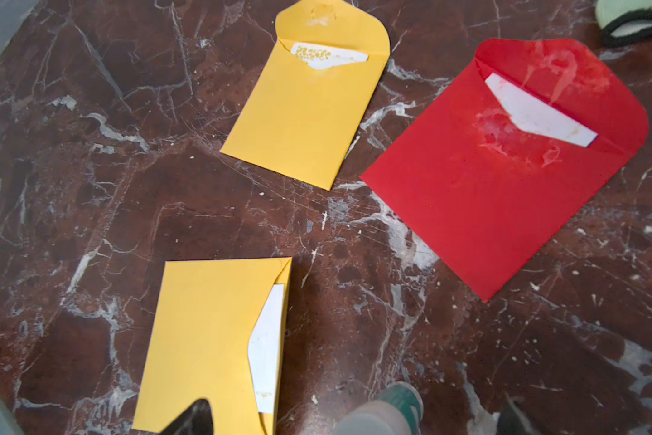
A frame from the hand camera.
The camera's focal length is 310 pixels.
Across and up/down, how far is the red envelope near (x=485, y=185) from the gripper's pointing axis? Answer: 3.1in to the right, then 1.2in up
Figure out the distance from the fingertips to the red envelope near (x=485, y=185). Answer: 5.7in
